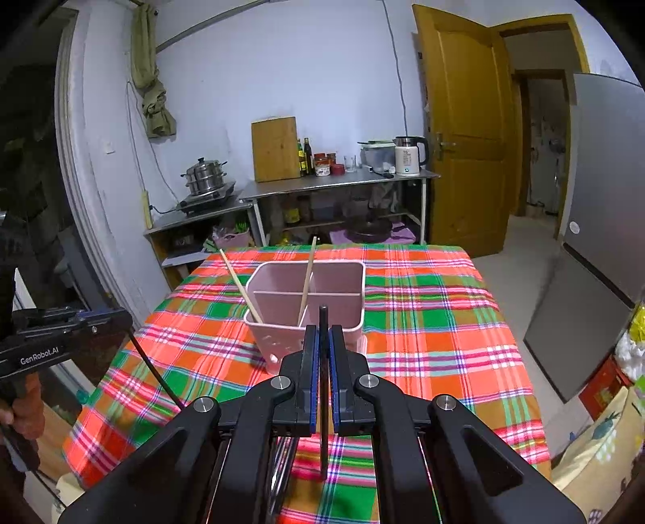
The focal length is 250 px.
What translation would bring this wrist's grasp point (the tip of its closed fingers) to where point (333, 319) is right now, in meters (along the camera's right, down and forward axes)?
(0.016, 0.027, 0.192)

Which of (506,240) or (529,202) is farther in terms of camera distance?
(529,202)

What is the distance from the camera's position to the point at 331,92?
140.4 centimetres

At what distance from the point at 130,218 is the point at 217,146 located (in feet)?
2.636

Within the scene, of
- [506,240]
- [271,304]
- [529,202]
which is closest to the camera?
[271,304]

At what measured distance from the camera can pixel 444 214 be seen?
154.8cm

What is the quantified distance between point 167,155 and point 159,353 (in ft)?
5.592

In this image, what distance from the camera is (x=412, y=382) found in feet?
0.986

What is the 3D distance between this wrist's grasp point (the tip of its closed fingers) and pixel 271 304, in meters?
0.209

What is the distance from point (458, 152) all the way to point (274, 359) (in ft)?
5.521

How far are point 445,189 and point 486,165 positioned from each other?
0.435 m

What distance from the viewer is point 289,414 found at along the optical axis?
6.6 cm

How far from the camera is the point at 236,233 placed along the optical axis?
4.545 ft

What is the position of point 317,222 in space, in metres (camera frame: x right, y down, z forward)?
(-0.024, -0.336, 1.721)

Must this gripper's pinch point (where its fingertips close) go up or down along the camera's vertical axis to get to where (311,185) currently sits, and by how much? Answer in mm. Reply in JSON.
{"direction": "up", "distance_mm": 524}

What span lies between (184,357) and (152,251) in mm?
1301

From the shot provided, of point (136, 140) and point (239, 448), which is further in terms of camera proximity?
point (136, 140)

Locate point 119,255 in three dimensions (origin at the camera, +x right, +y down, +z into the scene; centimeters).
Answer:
(-112.5, -8.4, 105.6)

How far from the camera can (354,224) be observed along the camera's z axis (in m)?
1.608

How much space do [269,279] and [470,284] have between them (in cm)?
39.5

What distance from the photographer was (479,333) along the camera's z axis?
1.115 feet

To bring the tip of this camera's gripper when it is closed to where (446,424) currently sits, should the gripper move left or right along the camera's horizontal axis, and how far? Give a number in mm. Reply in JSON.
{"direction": "right", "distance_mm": 34}

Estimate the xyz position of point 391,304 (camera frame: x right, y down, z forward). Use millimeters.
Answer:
(130, 62, 438)

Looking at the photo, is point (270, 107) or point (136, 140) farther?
point (270, 107)

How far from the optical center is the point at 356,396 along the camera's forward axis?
73 mm

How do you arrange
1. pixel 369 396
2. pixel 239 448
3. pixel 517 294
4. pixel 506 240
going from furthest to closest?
pixel 506 240
pixel 517 294
pixel 369 396
pixel 239 448

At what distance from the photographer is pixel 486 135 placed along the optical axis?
1275 millimetres
